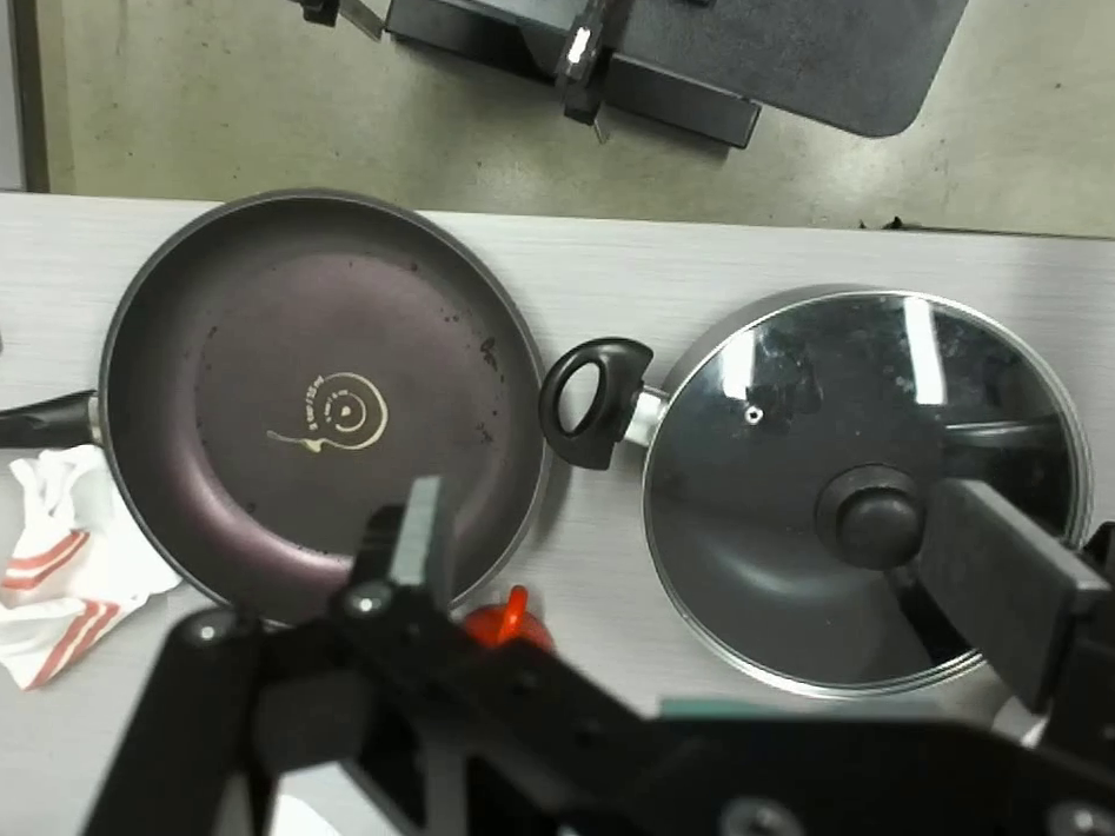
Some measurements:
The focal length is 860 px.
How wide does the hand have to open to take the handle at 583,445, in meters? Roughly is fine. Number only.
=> 0.06
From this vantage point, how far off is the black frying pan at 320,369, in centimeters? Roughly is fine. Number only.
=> 62
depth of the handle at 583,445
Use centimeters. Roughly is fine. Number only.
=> 54
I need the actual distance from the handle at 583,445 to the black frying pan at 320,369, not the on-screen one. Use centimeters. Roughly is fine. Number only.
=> 21
